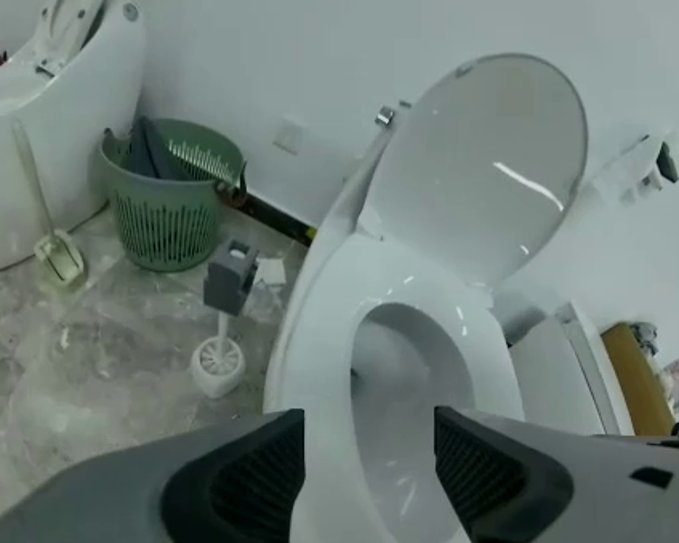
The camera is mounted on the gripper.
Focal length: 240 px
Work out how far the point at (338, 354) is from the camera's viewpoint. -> 23.3 cm
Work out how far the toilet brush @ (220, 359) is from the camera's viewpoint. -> 46.9 cm
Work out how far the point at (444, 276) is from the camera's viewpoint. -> 39.0 cm
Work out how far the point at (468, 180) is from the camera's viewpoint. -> 35.3 cm
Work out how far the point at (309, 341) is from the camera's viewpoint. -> 22.5 cm
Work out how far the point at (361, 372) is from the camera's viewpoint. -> 50.3 cm
